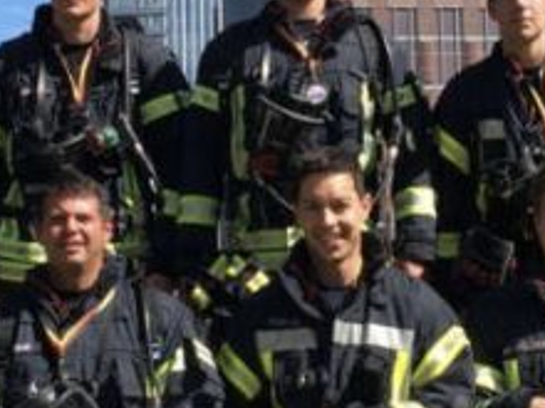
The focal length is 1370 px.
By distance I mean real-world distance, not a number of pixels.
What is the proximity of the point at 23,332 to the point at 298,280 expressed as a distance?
3.34ft

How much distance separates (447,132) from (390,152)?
308 millimetres

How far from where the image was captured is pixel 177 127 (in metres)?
6.14

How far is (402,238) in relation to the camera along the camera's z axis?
5775 mm

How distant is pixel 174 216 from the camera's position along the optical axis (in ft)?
19.6

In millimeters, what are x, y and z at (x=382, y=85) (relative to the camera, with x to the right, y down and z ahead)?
(483, -518, 6043)

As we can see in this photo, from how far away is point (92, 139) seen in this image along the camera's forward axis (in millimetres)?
5907

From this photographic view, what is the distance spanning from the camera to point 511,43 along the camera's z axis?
19.6 feet

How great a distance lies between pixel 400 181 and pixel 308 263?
1.02 meters

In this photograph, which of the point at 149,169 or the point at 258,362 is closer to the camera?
the point at 258,362

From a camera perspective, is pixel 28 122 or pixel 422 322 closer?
pixel 422 322

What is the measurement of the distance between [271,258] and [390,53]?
3.60 ft

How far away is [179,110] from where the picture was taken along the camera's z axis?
6.16 metres

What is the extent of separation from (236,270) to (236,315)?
615 millimetres

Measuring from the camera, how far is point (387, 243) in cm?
556

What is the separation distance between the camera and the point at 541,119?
5.95 meters

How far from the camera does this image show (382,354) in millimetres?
4893

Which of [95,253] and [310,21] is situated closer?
[95,253]

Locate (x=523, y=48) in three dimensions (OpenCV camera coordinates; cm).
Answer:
(108, -67, 594)

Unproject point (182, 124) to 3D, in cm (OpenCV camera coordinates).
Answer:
(-40, -35, 612)

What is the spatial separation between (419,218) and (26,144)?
5.62 feet
